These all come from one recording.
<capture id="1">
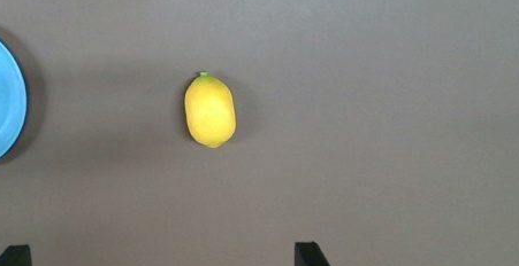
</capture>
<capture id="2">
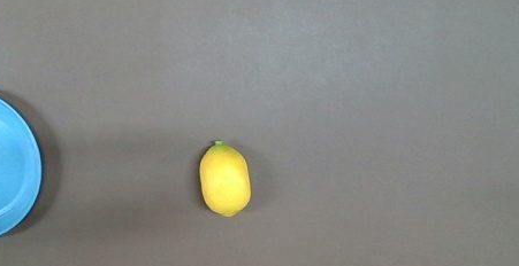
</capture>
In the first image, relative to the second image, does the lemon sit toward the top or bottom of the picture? top
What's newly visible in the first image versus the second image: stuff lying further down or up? down
